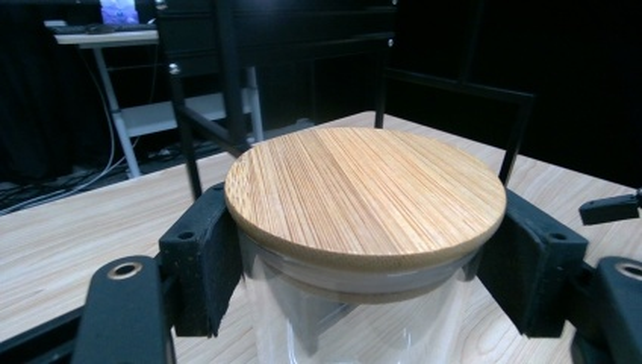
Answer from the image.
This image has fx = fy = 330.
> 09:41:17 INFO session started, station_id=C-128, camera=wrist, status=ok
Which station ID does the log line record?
C-128
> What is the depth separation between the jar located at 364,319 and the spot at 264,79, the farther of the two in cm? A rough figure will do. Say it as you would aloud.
Two hundred ten centimetres.
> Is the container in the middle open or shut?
It is shut, with a round wooden lid on top.
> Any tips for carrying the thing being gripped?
Hold it gently and keep it upright.
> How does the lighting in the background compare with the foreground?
The background is mostly dark, while the foreground is more brightly lit.
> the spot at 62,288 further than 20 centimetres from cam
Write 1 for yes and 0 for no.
1
